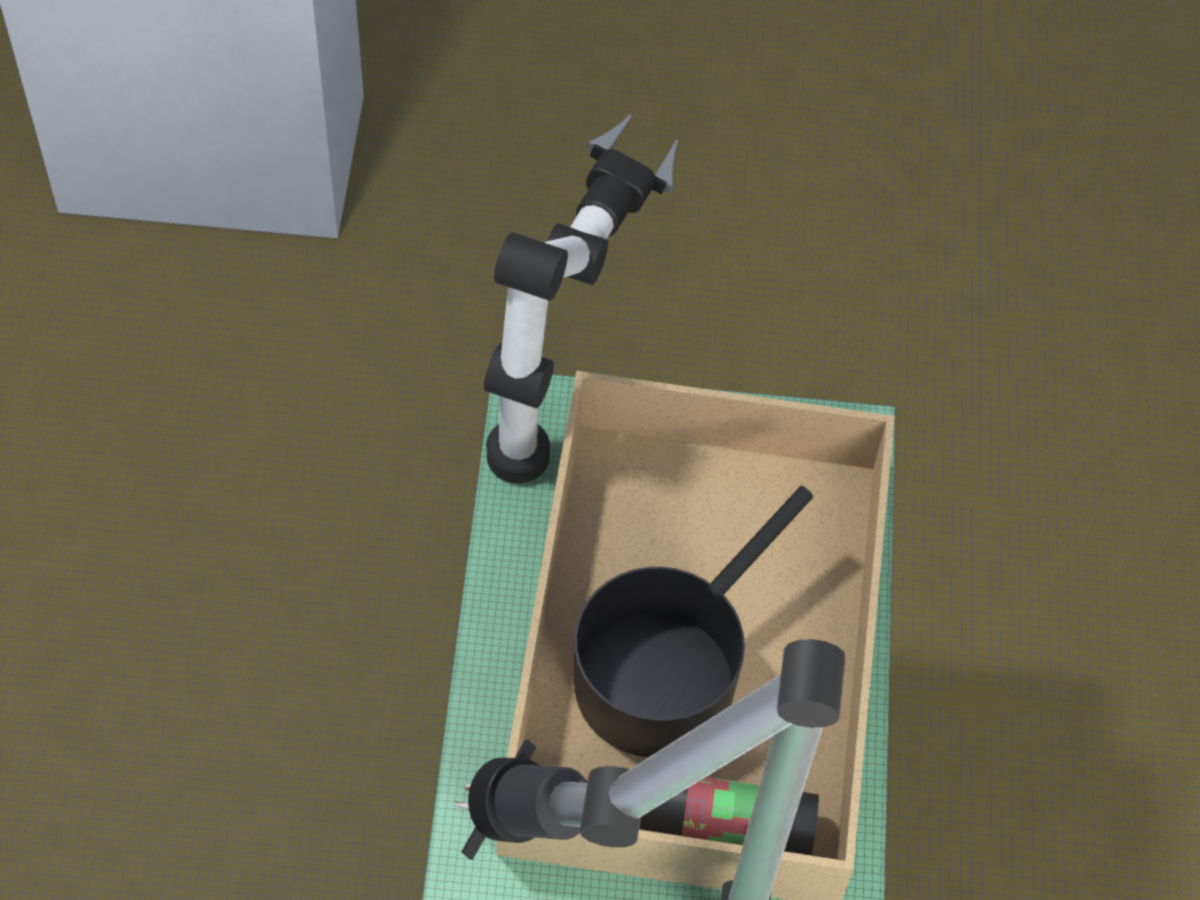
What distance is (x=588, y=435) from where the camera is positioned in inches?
114.75

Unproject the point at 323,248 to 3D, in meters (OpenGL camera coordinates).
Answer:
(-0.491, 0.358, -4.010)

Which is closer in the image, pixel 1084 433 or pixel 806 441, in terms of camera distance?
pixel 806 441

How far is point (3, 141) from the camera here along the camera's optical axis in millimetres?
4106

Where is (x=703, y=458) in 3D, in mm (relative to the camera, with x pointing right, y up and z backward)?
(133, -11, -2903)

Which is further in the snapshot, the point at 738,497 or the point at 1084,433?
the point at 1084,433

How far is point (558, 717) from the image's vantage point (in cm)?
270.9

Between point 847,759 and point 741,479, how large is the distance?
0.41 metres

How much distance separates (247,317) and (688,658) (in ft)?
4.80

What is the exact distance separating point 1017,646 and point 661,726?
121.3 centimetres

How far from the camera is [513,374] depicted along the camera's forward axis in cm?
269.7

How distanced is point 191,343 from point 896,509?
123.9cm

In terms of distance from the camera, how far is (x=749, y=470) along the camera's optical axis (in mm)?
2897

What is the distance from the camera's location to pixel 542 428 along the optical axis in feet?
9.46

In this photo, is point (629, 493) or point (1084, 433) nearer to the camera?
point (629, 493)

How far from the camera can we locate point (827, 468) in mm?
2902

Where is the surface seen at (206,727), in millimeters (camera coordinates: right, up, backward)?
(-615, -434, -3529)

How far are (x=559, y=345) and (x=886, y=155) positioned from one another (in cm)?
74.0

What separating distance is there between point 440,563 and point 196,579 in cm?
39.5

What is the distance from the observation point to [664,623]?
2.77 metres

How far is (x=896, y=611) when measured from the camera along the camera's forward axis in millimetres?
3679
